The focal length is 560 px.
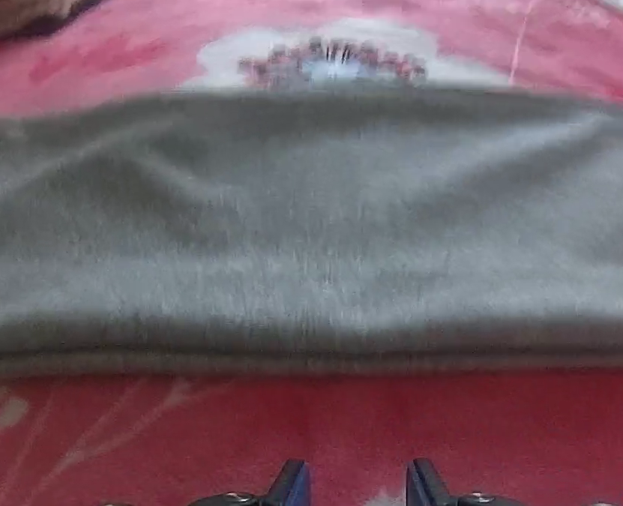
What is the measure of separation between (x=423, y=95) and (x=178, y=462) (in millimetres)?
258

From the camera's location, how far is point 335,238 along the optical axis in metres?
0.25

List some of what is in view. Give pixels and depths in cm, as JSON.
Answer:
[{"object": "blanket", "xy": [390, 250], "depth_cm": 24.7}, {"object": "grey garment", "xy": [289, 230], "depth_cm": 25.8}]

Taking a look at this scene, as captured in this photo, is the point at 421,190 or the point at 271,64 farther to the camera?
the point at 271,64

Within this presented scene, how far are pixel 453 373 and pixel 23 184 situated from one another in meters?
0.24

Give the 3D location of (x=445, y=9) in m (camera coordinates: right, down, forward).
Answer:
(0.126, -0.247, 0.514)

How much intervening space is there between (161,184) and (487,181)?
169mm

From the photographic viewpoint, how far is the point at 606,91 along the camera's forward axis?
422 mm

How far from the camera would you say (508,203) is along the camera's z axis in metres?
0.28

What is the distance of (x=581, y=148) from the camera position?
0.32m

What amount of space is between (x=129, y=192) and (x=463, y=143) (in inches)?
7.32

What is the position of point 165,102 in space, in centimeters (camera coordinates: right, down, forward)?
(-8.5, -8.9, 31.1)

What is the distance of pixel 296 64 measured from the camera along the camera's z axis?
411 mm

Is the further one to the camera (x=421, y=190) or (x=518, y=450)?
(x=421, y=190)

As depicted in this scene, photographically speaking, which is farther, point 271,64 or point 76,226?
point 271,64

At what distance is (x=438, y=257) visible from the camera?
24.3 cm

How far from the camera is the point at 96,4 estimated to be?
54.5 centimetres

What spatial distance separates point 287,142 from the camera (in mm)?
305
